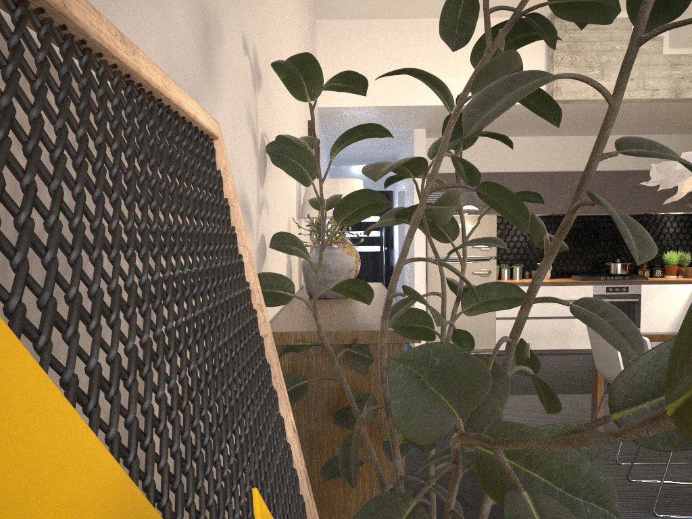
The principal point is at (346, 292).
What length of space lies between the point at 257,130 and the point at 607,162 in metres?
7.12

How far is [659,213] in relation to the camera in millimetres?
7521

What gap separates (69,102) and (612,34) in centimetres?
631

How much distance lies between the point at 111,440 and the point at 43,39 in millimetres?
245

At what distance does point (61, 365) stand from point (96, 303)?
60mm

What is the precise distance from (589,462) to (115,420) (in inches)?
20.7

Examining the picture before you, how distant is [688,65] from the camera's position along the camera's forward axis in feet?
18.5

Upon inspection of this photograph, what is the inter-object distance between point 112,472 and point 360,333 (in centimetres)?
140

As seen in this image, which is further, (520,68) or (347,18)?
(347,18)

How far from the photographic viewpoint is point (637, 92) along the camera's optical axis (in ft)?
18.5

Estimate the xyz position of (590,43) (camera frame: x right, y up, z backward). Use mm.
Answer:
(2293, 2335, -5616)

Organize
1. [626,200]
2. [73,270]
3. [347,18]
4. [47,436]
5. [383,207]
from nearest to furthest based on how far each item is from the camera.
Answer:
1. [47,436]
2. [73,270]
3. [383,207]
4. [347,18]
5. [626,200]

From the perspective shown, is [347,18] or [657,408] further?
[347,18]

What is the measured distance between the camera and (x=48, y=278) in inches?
11.9

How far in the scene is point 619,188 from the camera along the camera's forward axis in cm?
743

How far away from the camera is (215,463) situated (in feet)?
1.69

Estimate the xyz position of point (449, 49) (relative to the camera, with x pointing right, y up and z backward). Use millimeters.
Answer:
(998, 2351, -5794)

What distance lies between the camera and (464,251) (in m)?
1.60

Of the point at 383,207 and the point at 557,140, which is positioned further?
the point at 557,140

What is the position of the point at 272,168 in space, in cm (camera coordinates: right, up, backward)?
(-26, 43, -210)

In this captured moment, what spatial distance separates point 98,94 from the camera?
1.46 feet

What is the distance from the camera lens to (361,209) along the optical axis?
1771 millimetres

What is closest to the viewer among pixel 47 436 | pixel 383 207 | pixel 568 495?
pixel 47 436
